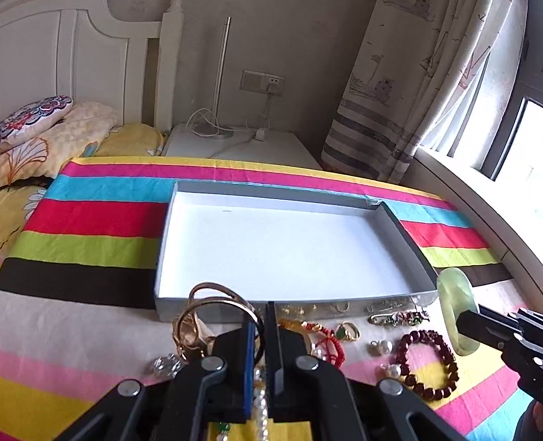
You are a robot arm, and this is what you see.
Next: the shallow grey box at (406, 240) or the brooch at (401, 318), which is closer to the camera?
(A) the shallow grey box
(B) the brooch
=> B
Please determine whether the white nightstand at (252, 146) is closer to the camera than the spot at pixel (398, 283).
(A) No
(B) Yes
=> A
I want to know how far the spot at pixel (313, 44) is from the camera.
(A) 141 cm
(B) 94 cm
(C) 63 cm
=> B
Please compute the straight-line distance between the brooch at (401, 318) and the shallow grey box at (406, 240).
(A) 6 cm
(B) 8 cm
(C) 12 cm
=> C
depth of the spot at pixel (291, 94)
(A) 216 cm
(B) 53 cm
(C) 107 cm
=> C
